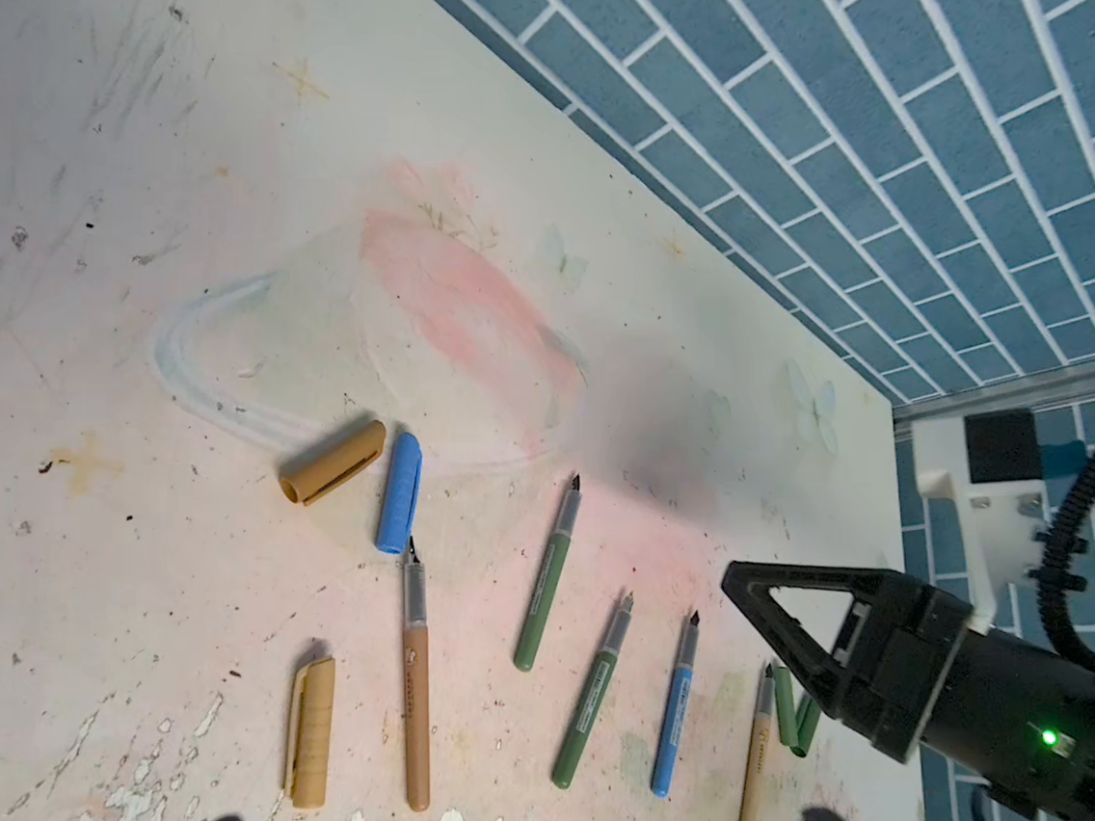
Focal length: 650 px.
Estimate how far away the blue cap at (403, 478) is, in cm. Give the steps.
True size ≈ 5.7 cm
Edges: (390, 552), (412, 434)
Size in the image = sqrt((412 - 390)^2 + (552 - 434)^2) = 120 px
Distance = focal length * true size / size in the image = 650 * 5.7 / 120 = 30.9 cm
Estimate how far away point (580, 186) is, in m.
0.48
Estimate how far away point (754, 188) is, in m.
0.54
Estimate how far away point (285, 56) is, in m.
0.34
